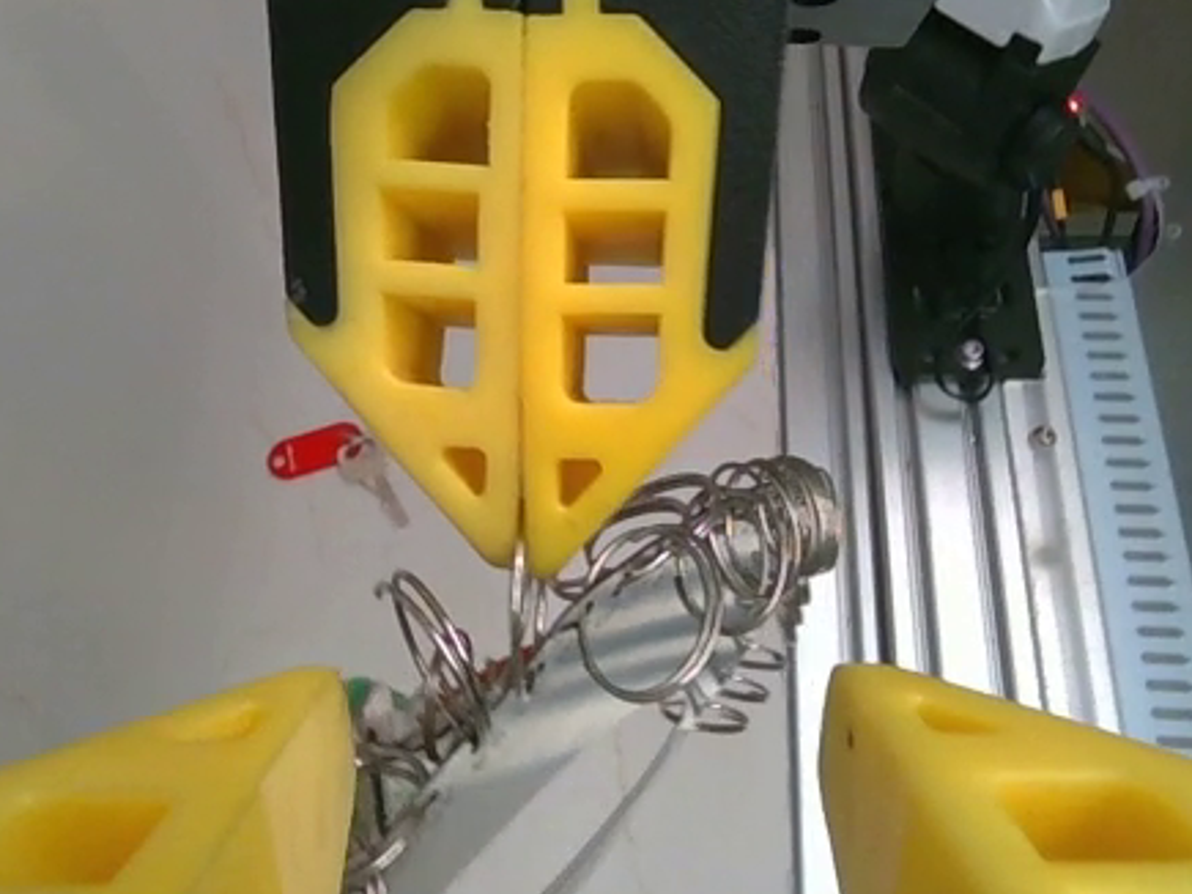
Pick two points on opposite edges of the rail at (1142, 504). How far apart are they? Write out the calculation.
Real size ≈ 4.2 cm
Opposite edges: (1086, 516), (1177, 498)
Size in the image = √((1177 − 1086)² + (516 − 498)²) = 93 px
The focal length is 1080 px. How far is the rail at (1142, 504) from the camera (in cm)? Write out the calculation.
Distance = focal length × real size / size in the image = 1080 × 4.2 / 93 = 48.8 cm
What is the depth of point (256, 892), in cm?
7.0
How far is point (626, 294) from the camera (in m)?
0.11
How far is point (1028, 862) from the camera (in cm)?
6.1
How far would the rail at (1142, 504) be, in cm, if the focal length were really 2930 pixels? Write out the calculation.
Distance = focal length × real size / size in the image = 2930 × 4.2 / 93 = 132.3 cm
